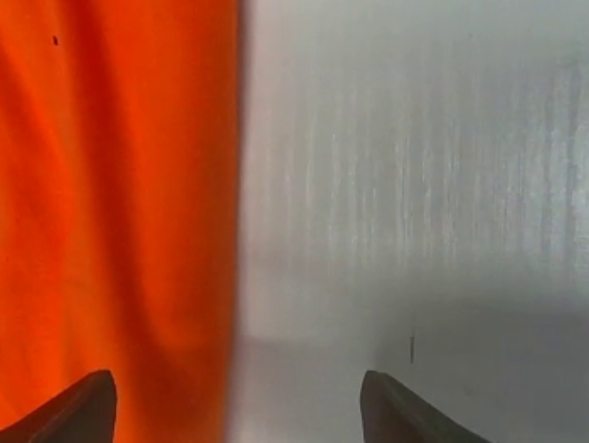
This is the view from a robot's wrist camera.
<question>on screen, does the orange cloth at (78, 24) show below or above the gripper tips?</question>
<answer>Above.</answer>
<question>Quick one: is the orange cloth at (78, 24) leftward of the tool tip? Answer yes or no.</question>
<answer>Yes.</answer>
